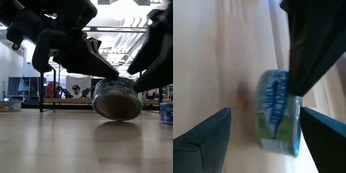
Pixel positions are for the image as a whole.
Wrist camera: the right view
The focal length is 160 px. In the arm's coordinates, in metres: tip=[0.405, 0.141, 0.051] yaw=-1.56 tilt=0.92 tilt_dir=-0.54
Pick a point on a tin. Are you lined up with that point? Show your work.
Tin: pixel (279, 113)
Going straight down, the gripper lands at: (227, 124)
Error right in the picture ~ 0.013 m
Error up in the picture ~ 0.003 m
Picture right, in the arm's axes = (cos(yaw), sin(yaw)) = (cos(-1.56), sin(-1.56)) = (0.011, -1.000)
Picture up, in the arm's axes = (-sin(yaw), cos(yaw)) = (1.000, 0.011)
Move = error right * picture right + error up * picture up = 0.013 * (0.011, -1.000) + 0.003 * (1.000, 0.011) = (0.003, -0.013) m
Goal = tip + move = (0.405, 0.141) + (0.003, -0.013) = (0.408, 0.128) m
Distance to move = sqrt(0.003**2 + (-0.013)**2) = 0.013 m
Lined up (within 0.02 m)? 0.013 < 0.02, so yes
